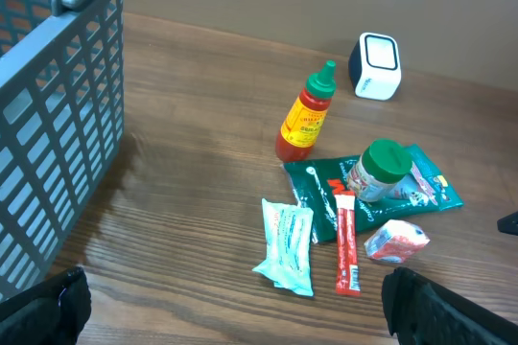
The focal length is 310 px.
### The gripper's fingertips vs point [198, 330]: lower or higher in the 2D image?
In the 2D image, the gripper's fingertips appear higher than point [198, 330].

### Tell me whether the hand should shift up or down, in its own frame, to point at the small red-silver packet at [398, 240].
For pointing at the small red-silver packet at [398, 240], the required vertical shift in the end effector's frame is down.

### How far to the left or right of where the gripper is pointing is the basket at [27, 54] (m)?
About 0.130 m left, I think.

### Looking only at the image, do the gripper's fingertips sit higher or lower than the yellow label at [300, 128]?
The gripper's fingertips are lower in the image.

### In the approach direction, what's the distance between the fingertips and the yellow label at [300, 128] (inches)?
About 14.9 in.

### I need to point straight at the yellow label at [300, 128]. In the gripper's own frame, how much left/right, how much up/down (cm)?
Aligning the claw with the yellow label at [300, 128] in the gripper's frame takes 8.9 cm right and 7.4 cm down.

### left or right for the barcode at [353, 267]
Right, that's it.

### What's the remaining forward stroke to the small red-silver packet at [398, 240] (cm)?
25.0 cm along the approach axis.

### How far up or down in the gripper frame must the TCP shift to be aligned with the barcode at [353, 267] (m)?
The TCP, moving up or down in the gripper's own frame to center on the barcode at [353, 267], needs to go 0.230 m down.

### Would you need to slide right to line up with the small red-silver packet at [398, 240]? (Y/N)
Y

